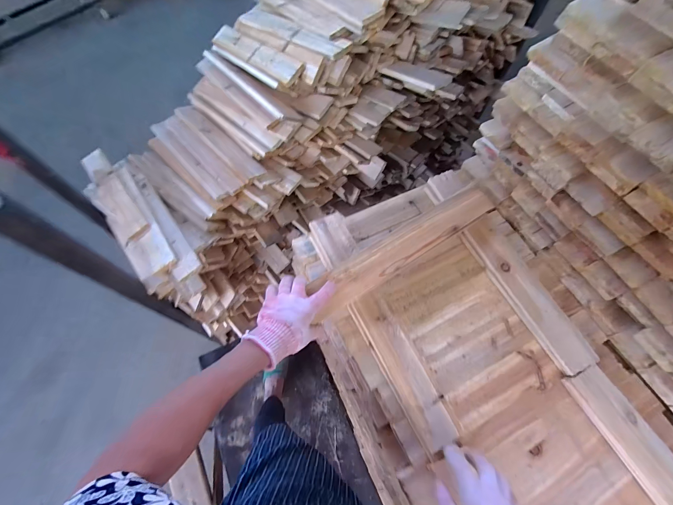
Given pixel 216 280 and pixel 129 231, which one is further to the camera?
pixel 216 280

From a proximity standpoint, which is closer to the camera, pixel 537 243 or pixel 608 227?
pixel 608 227

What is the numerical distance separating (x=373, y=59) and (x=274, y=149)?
1.322ft

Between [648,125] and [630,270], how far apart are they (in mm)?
262

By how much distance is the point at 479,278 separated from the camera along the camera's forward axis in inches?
25.72

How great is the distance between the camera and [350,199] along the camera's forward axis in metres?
1.214

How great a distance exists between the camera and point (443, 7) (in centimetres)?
80.4

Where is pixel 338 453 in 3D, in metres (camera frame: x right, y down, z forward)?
(0.008, 0.779, 1.121)

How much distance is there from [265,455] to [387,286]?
46.1 cm

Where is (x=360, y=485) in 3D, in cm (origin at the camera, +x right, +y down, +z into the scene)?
(8.9, 86.3, 107.1)

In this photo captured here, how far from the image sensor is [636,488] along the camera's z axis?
493 millimetres

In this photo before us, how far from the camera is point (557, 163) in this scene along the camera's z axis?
53.8cm

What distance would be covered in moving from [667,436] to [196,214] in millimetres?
1235

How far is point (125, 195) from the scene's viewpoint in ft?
2.938

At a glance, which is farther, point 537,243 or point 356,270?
point 537,243

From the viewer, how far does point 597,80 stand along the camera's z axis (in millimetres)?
457

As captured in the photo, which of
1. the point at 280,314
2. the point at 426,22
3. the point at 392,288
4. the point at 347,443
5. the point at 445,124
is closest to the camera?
the point at 280,314

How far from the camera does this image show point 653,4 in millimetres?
357

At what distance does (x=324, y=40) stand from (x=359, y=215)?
0.474 metres

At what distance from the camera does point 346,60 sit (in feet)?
2.414

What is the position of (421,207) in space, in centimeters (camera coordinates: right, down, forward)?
(21.2, -11.2, 71.9)

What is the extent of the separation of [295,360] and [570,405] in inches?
36.34

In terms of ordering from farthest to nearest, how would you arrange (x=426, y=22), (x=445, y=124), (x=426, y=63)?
(x=445, y=124) → (x=426, y=63) → (x=426, y=22)
